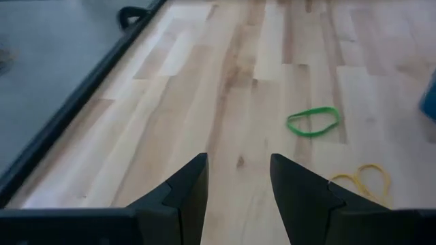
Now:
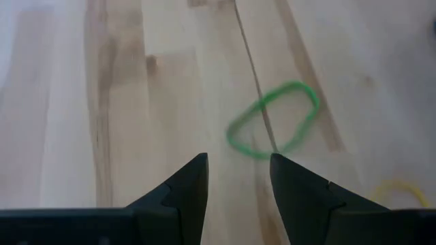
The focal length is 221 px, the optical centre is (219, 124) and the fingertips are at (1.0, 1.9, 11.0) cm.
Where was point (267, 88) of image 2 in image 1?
[314, 106]
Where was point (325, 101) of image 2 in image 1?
[344, 120]
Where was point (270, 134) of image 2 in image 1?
[309, 126]
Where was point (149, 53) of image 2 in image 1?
[255, 77]
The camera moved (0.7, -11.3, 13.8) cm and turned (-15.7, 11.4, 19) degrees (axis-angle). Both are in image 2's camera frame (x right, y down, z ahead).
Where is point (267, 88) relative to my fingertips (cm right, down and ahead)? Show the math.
Match in image 1: (314, 106)
Lens distortion: small
Without the rotation = (314, 106) rotated by (15.7, -11.4, -19) degrees = (250, 22)
Disparity in y = 22 - 88 = -66 px
Pixels from centre = 22 - 124 = -102 px
Depth = (focal length × move down - pixels from centre × move ahead) / disparity = (221 × (-11.3) - (-102) × 13.8) / (-66) = (-2497.3 - (-1407.6)) / (-66) = -1089.7 / (-66) = 16.5 cm
Right of the camera = (x - centre x) × depth / focal length = (267 - 219) × 16.5 / 221 = 3.6 cm
Down from the camera = (y - centre y) × depth / focal length = (88 - 124) × 16.5 / 221 = -2.7 cm
From the fingertips = (right, down, depth) - fingertips = (3.6, -2.7, 16.5) - (1.0, 1.9, 11.0) = (2.6, -4.6, 5.5) cm
Between the fingers? no
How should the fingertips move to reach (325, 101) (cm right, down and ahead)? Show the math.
Match in image 1: (344, 120)
Lens distortion: small
Without the rotation = (344, 120) rotated by (15.7, -11.4, -19) degrees = (280, 28)
Disparity in y = 28 - 101 = -73 px
Pixels from centre = 28 - 124 = -96 px
Depth = (focal length × move down - pixels from centre × move ahead) / disparity = (221 × (-11.3) - (-96) × 13.8) / (-73) = (-2497.3 - (-1324.8)) / (-73) = -1172.5 / (-73) = 16.1 cm
Right of the camera = (x - centre x) × depth / focal length = (325 - 219) × 16.1 / 221 = 7.7 cm
Down from the camera = (y - centre y) × depth / focal length = (101 - 124) × 16.1 / 221 = -1.7 cm
From the fingertips = (right, down, depth) - fingertips = (7.7, -1.7, 16.1) - (1.0, 1.9, 11.0) = (6.7, -3.6, 5.1) cm
Between the fingers? no
